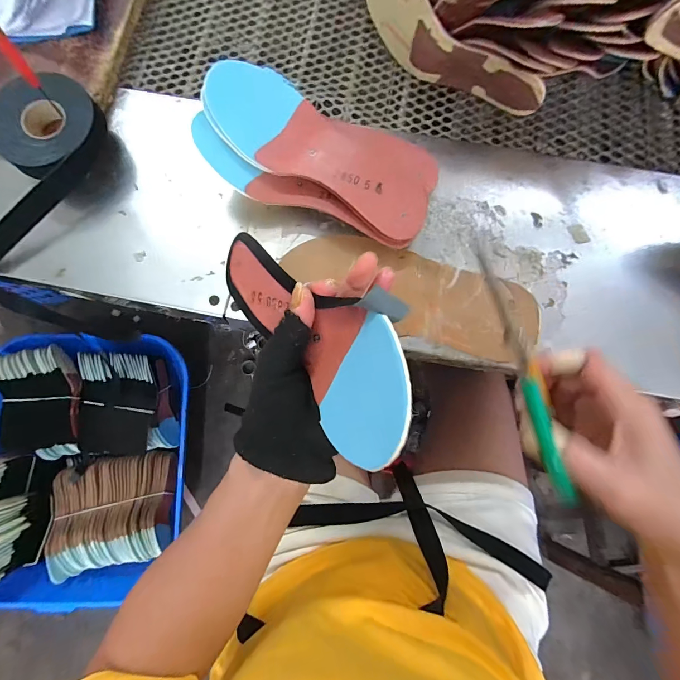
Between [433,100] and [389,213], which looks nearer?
[389,213]

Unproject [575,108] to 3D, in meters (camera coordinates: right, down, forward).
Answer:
(0.272, -0.271, 0.417)

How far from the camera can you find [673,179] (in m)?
0.379

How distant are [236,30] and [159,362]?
717 mm

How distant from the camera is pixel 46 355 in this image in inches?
29.43

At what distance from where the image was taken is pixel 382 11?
379mm

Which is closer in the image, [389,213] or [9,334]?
[389,213]

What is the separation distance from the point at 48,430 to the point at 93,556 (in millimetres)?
325

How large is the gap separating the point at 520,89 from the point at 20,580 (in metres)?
1.268

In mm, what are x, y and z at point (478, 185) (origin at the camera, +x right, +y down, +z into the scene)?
(142, -162, 367)

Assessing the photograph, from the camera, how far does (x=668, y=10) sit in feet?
0.939

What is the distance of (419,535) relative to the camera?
387 millimetres

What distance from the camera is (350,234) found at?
352 mm

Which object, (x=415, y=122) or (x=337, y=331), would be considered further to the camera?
(x=415, y=122)

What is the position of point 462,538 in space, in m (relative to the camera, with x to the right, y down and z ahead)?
(0.137, 0.223, 0.409)

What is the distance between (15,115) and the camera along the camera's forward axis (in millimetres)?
305

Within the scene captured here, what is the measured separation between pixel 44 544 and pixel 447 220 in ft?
3.548

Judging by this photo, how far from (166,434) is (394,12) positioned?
36.12 inches

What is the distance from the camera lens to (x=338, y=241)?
0.352m

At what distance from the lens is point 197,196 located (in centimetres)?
35.0

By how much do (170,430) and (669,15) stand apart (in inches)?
40.78

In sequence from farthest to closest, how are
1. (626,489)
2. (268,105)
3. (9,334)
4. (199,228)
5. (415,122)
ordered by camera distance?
(9,334), (415,122), (199,228), (268,105), (626,489)

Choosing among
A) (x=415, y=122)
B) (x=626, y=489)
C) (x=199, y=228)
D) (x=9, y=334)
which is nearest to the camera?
(x=626, y=489)
